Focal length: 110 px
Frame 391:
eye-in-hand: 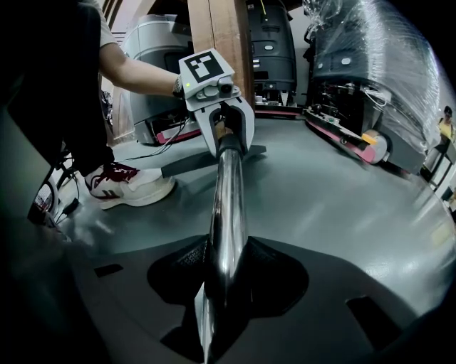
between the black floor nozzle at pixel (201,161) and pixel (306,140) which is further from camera Pixel (306,140).
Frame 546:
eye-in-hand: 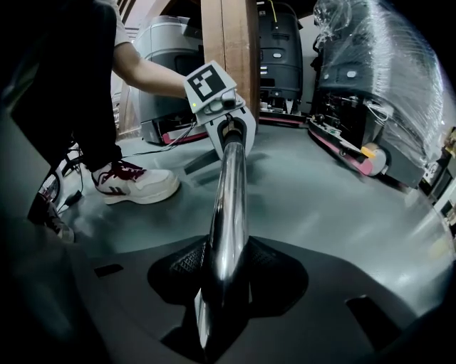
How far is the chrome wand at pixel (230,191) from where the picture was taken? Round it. ~11 centimeters.
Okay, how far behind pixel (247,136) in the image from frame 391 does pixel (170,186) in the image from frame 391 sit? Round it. ~4 centimeters.
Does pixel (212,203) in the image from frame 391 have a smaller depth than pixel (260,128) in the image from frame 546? Yep.
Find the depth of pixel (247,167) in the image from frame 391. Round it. ~28 centimeters.
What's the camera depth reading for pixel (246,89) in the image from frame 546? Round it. ~26 centimeters.
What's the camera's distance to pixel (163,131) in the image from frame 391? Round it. ~45 centimeters.
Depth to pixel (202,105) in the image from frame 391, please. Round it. ~17 centimeters.
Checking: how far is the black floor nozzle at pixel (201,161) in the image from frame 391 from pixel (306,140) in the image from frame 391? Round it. ~46 centimeters.
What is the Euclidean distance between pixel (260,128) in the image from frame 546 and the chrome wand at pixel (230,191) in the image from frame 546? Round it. ~72 centimeters.
